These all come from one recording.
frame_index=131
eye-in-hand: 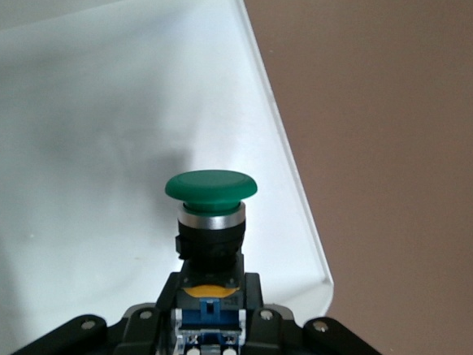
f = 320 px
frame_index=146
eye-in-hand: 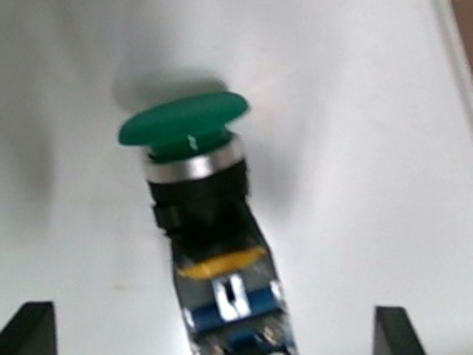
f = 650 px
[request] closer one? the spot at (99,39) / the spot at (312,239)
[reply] the spot at (99,39)
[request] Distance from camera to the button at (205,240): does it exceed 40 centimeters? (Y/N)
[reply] N
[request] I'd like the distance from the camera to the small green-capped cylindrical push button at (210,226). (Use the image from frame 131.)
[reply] 12.3 centimeters
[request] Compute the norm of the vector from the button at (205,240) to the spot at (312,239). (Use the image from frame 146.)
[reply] 5.1 centimeters
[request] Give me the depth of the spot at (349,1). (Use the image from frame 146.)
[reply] 22.5 centimeters
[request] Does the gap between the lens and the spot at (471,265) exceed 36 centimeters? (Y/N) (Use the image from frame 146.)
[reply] N
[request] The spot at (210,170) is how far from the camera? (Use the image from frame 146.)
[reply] 20.4 centimeters
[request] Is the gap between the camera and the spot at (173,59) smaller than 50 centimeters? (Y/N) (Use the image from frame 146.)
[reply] Y
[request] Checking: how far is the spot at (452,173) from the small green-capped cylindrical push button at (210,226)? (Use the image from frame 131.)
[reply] 35.0 centimeters
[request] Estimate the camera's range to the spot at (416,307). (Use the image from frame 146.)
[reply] 26.1 centimeters
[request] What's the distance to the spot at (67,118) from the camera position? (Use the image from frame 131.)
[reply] 22.2 centimeters
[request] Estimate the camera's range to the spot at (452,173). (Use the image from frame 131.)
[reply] 35.8 centimeters
